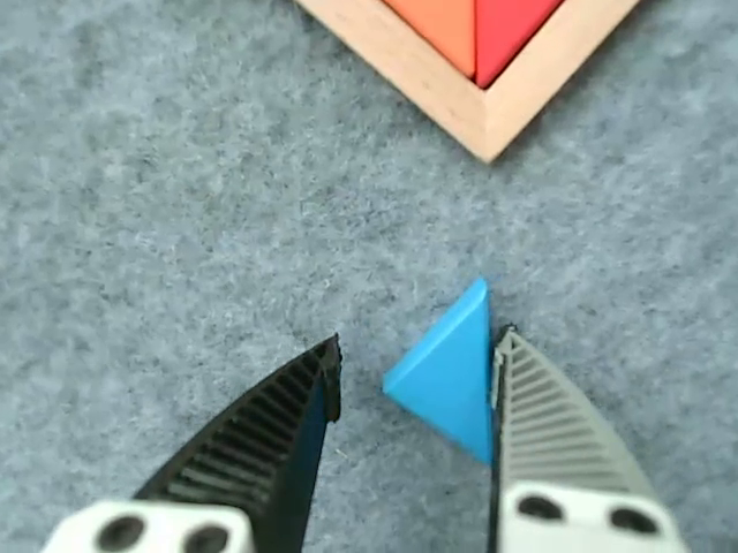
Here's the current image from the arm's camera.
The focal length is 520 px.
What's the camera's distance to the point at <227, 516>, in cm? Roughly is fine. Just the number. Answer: 7
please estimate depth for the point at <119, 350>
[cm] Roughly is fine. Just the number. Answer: 13
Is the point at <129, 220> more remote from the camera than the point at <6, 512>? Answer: No.
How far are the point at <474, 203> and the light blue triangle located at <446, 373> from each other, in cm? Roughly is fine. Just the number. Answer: 4
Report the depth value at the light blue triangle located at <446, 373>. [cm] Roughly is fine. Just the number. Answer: 12
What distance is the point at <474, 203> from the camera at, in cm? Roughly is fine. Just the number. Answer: 11
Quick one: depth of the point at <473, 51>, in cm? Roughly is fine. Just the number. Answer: 10
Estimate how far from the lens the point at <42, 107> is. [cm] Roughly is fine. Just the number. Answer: 11
